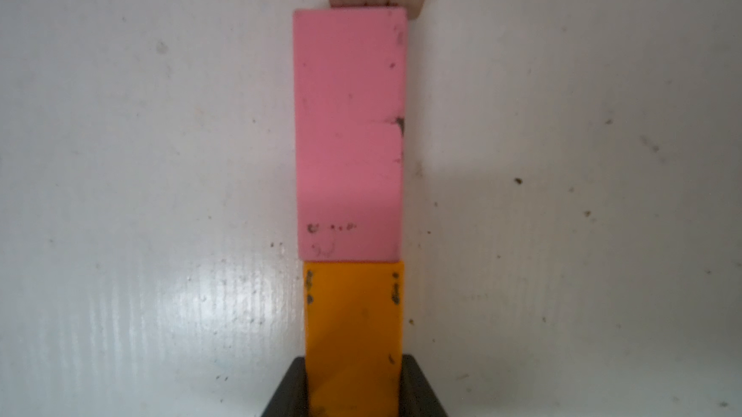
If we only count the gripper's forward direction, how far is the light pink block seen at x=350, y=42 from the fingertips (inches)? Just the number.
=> 1
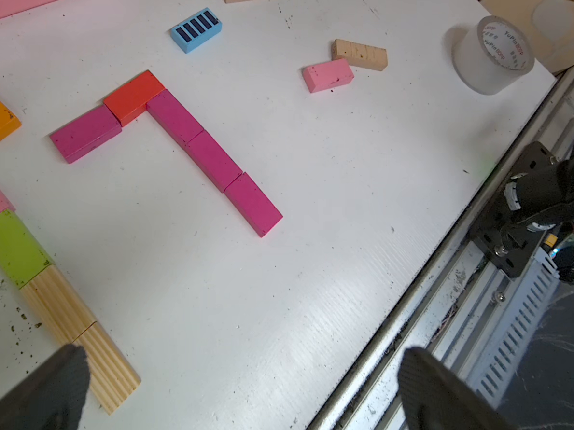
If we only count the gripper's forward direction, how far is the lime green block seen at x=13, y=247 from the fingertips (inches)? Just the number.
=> 6
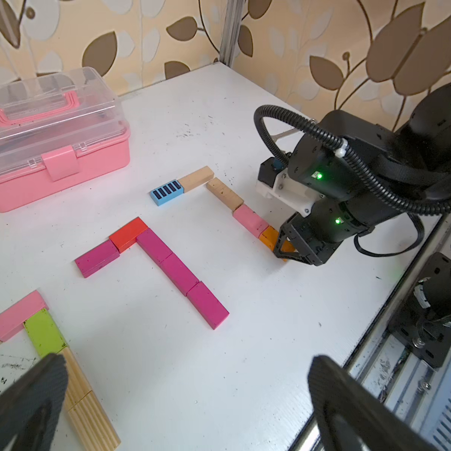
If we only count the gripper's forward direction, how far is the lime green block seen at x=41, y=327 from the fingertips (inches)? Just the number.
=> 7
